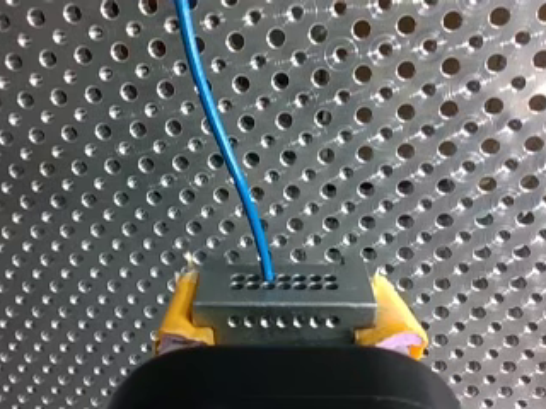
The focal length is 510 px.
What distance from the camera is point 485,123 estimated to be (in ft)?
0.820

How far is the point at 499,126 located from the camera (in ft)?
0.819

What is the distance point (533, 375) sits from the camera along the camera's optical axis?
1.008ft

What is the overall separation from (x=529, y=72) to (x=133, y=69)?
7.51 inches

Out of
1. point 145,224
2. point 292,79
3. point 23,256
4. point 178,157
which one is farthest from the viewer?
point 23,256

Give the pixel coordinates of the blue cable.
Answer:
(229, 154)

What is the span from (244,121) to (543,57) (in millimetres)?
144

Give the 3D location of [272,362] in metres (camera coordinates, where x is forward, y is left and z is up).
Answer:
(0.076, 0.000, -0.024)

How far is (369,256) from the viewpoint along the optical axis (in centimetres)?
29.3

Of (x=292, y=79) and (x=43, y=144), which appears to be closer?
(x=292, y=79)

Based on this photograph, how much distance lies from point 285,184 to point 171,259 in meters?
0.090

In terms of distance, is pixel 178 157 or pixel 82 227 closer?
pixel 178 157

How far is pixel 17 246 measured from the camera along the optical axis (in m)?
0.325

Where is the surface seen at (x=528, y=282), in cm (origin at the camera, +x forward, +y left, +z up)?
(28.2, -14.0, -4.3)

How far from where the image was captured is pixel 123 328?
341mm

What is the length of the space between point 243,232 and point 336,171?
0.216 feet

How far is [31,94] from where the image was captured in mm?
280

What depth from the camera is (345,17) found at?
0.240 meters

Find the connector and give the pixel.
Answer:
(285, 295)
